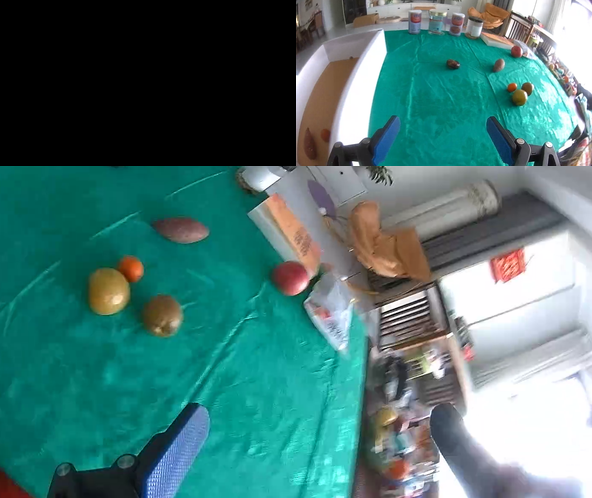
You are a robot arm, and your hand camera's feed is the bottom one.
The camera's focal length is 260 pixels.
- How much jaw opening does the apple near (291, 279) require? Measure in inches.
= 2.6
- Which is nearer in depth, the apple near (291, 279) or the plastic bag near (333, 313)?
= apple
